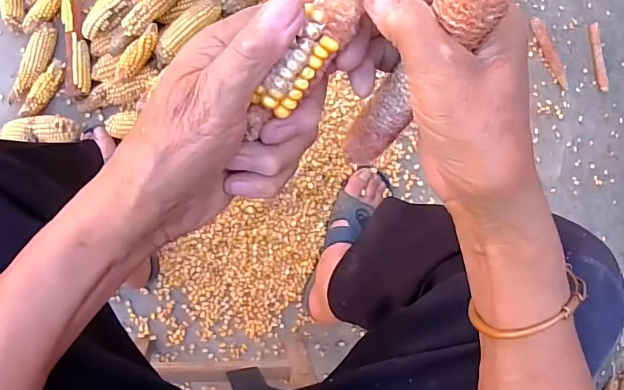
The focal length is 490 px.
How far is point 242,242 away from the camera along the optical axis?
724 mm

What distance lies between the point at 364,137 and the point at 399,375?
0.684ft

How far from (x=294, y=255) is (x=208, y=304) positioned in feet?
0.506

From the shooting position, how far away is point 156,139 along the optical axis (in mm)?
191

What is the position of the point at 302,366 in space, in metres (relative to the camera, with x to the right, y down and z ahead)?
(-0.013, 0.236, 0.642)

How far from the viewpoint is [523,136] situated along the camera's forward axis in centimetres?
18.9

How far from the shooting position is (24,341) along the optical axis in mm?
207

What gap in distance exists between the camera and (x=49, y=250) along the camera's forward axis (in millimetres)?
203

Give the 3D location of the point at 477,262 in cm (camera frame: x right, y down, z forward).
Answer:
(8.4, 3.3, 23.5)

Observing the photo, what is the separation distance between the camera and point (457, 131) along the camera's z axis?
0.181m

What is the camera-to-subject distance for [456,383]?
1.077 feet

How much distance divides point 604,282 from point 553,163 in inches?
22.47

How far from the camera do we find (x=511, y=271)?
0.217 meters

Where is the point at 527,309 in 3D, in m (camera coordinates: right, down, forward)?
(0.109, 0.056, 0.223)

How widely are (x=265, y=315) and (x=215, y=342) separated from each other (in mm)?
92

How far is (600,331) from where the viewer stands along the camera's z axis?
28.9 centimetres
